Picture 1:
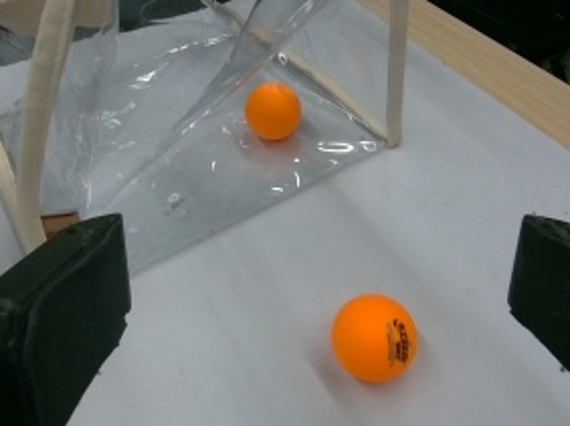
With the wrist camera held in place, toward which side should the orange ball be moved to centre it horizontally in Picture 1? Left.
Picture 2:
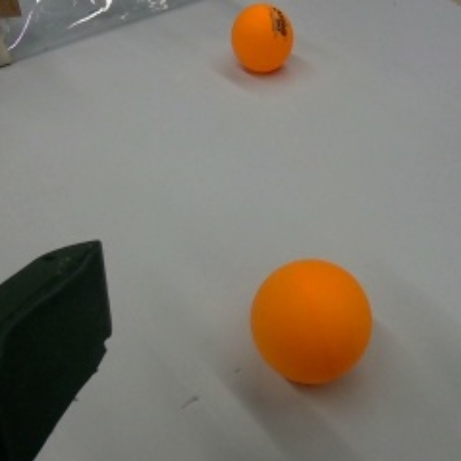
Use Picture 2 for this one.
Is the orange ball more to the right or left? Right.
